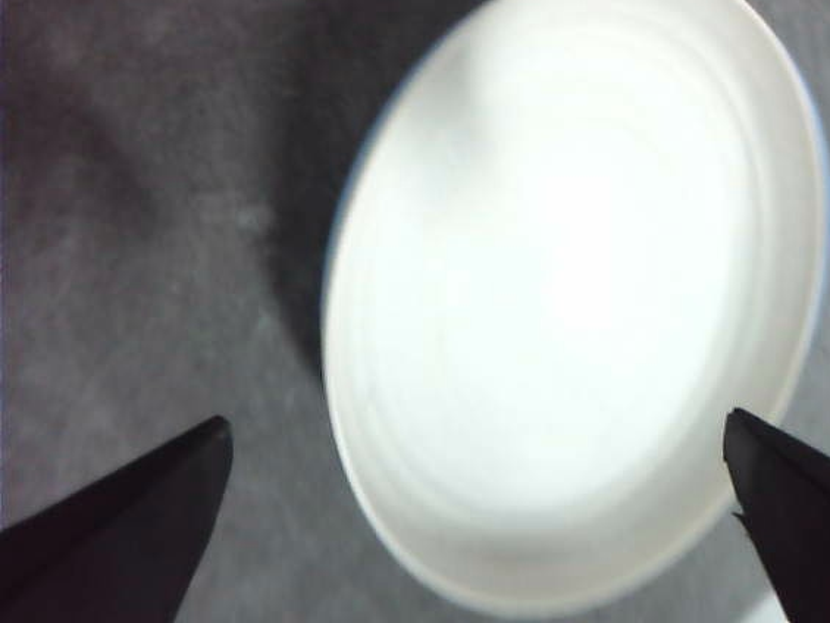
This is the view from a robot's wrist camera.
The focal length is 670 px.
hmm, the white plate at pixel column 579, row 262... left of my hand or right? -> right
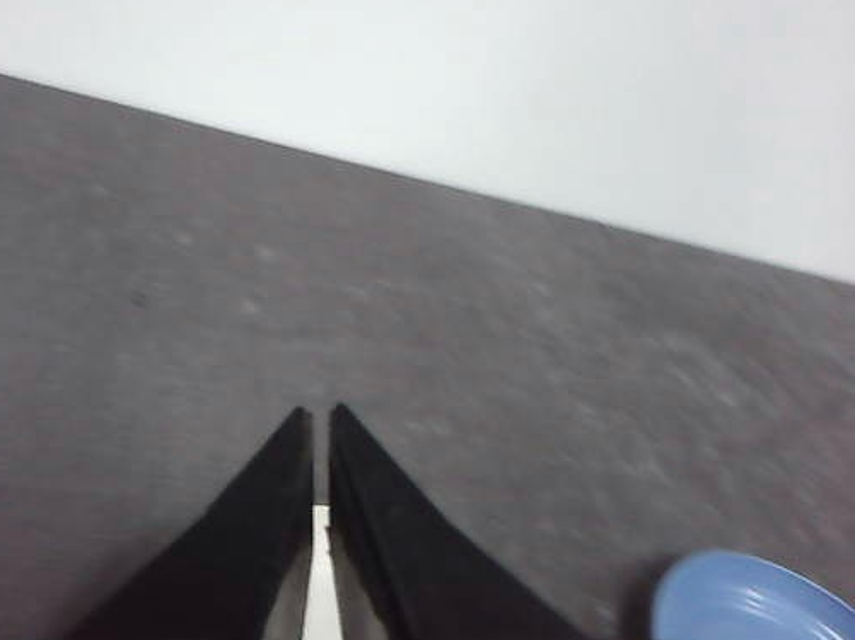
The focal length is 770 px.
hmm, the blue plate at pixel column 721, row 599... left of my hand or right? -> right
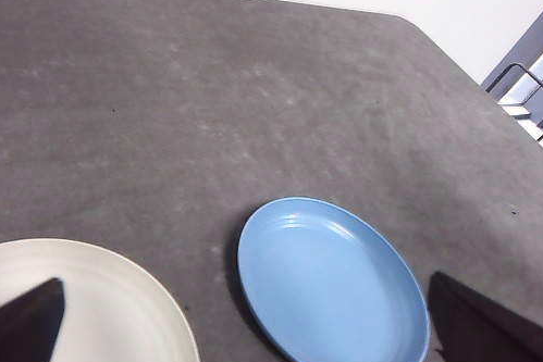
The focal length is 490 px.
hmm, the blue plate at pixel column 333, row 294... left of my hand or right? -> right
